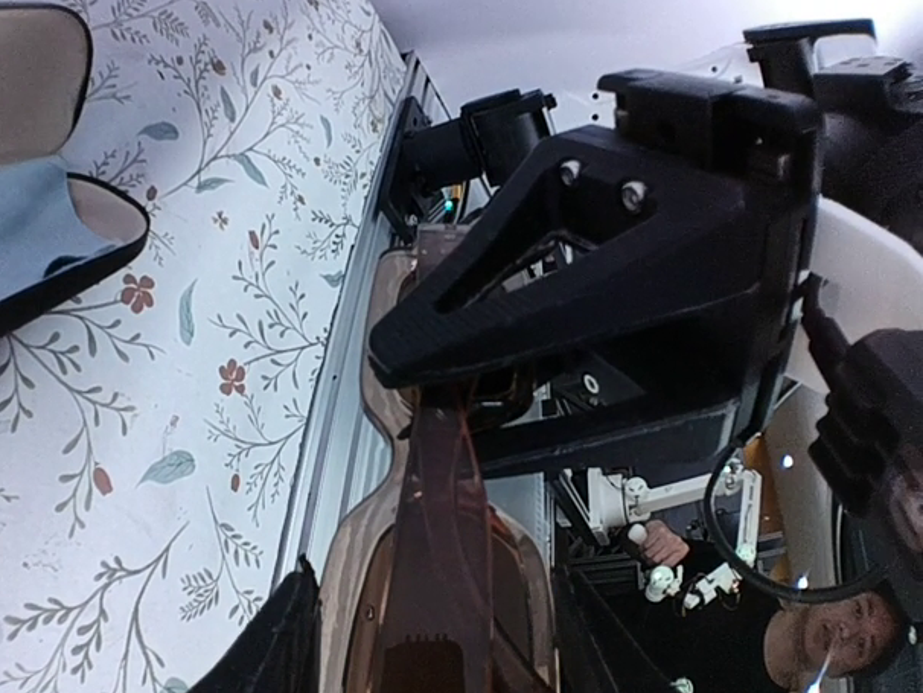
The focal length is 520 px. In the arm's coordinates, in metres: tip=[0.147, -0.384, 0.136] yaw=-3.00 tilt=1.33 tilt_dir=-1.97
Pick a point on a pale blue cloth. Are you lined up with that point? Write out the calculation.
Pale blue cloth: pixel (17, 227)
Going straight down, the gripper lands at: (92, 565)
Error right in the picture ≈ -0.069 m
Error up in the picture ≈ 0.096 m
Picture right, in the arm's axes = (cos(yaw), sin(yaw)) = (cos(-3.00), sin(-3.00)) = (-0.990, -0.141)
Picture up, in the arm's axes = (-sin(yaw), cos(yaw)) = (0.141, -0.990)
Move = error right * picture right + error up * picture up = -0.069 * (-0.990, -0.141) + 0.096 * (0.141, -0.990) = (0.082, -0.085) m
New position = tip + move = (0.147, -0.384) + (0.082, -0.085) = (0.229, -0.469) m
Length of the move = sqrt(0.082^2 + (-0.085)^2) = 0.118 m
Lined up (within 0.02 m)? 0.118 >= 0.02, so no
